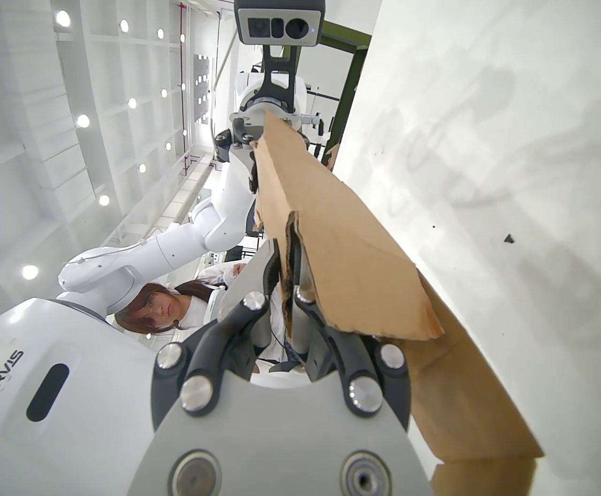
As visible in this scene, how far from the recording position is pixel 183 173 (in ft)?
21.96

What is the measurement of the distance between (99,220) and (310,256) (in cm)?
571.8

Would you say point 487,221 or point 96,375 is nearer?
point 487,221

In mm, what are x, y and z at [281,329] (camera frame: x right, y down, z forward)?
(-39, 352, 878)

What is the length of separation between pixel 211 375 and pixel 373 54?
0.60 meters

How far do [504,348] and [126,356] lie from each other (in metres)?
0.48

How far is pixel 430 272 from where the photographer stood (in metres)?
0.25

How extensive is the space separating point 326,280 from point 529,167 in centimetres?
20.6

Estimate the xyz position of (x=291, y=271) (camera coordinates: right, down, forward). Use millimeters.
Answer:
(0, 14, 102)

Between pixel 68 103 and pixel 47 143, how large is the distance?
81.0 cm

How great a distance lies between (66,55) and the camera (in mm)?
3116

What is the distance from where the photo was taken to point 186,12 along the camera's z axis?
5138 millimetres

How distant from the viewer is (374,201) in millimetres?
393

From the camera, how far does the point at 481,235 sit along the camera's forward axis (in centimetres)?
19.6

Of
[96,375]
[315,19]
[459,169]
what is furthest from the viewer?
[96,375]

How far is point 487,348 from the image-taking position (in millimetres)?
179

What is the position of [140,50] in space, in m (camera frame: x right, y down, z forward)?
(-3.136, -3.984, 4.353)

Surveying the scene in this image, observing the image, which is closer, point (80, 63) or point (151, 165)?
point (80, 63)

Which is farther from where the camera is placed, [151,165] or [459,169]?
[151,165]

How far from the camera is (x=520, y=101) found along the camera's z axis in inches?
6.50

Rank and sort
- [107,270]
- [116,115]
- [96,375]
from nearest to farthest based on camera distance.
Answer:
1. [96,375]
2. [107,270]
3. [116,115]

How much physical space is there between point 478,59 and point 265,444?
343 millimetres

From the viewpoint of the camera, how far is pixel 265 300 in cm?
8.3
